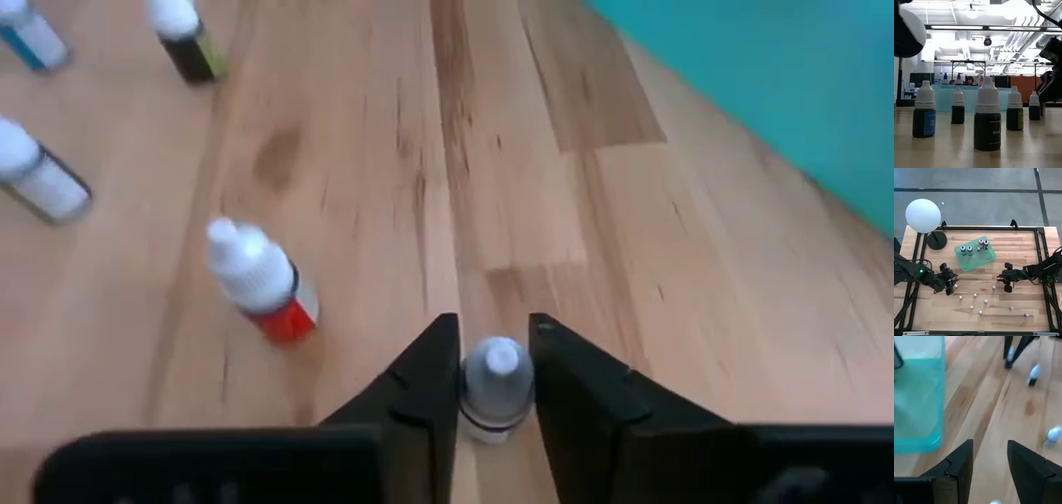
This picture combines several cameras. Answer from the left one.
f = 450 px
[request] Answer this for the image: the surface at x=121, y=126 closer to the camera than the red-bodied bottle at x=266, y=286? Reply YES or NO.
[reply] NO
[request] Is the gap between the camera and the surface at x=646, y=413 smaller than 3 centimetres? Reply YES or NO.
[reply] NO
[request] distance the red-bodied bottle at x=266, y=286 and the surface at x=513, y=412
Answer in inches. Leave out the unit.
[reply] 2.6
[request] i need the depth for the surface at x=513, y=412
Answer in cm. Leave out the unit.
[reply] 9.5
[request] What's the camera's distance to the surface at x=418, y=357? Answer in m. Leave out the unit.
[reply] 0.081
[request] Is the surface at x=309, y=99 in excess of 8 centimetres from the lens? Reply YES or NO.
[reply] YES
